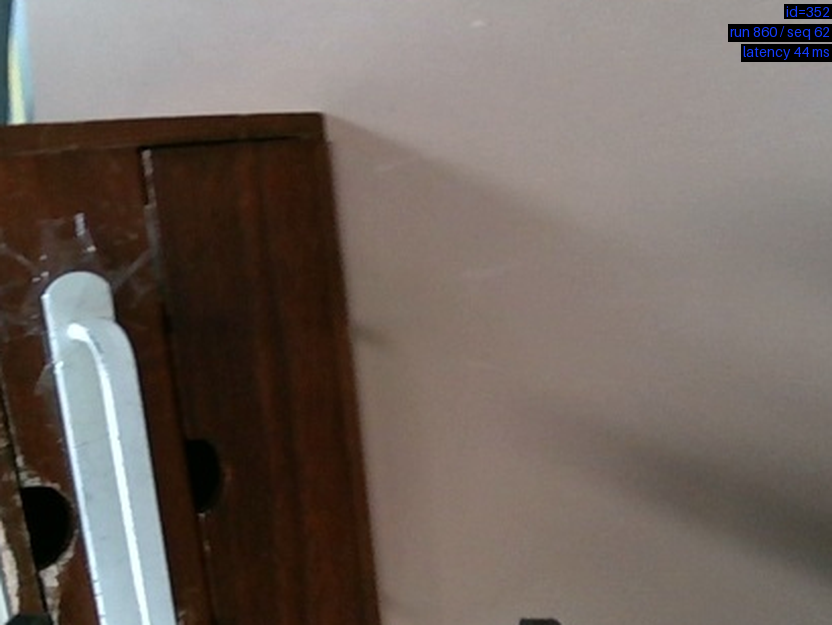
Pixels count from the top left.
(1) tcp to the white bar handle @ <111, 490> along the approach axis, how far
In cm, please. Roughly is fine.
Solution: 19
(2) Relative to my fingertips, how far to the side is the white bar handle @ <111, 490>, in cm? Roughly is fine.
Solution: left: 9
